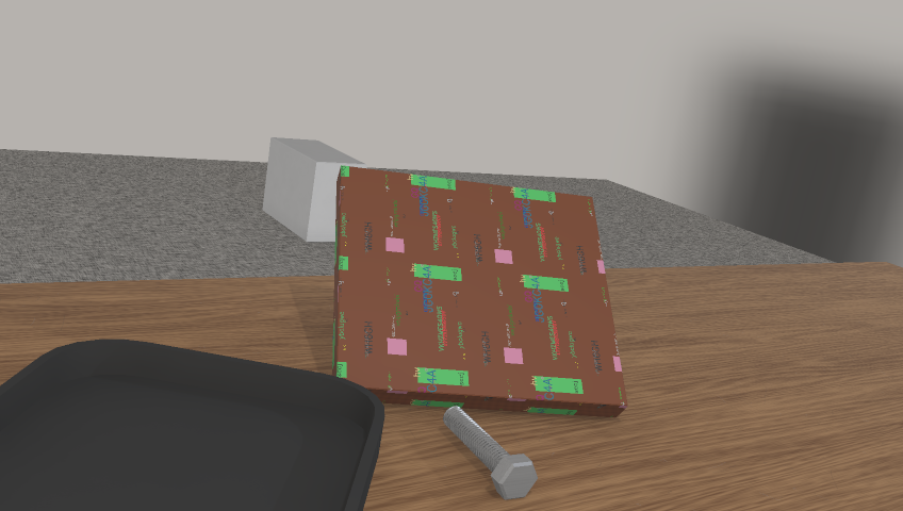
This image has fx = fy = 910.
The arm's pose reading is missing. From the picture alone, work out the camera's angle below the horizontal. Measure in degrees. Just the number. 15
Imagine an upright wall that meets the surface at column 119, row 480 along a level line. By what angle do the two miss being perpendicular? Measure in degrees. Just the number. 0
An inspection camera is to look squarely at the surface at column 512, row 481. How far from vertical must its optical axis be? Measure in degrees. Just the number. 90
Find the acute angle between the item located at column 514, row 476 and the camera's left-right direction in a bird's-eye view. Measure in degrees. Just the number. 62
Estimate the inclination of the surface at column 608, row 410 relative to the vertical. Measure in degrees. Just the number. 40
